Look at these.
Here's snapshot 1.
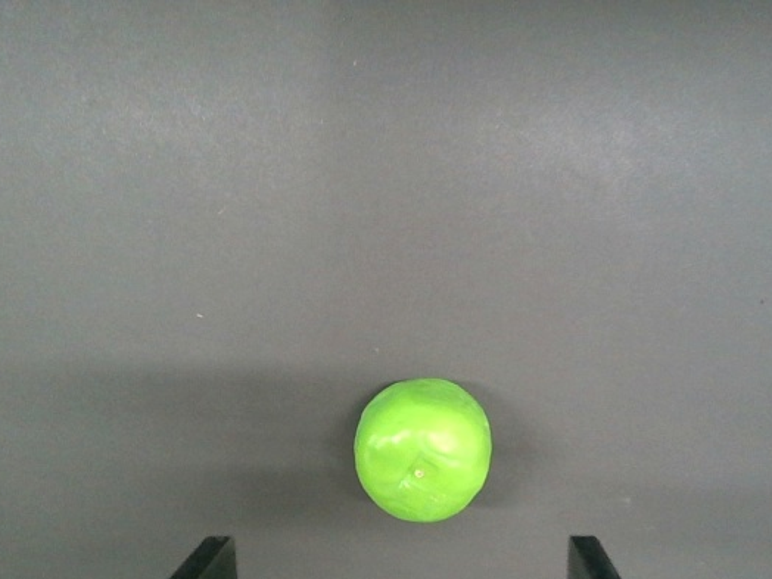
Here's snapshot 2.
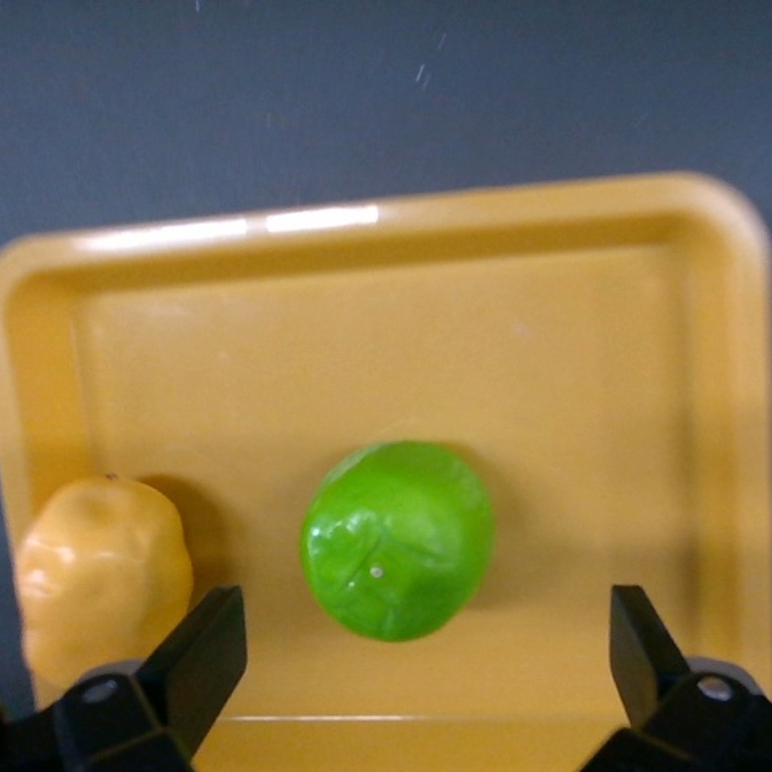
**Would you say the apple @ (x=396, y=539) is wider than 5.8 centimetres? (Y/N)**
Y.

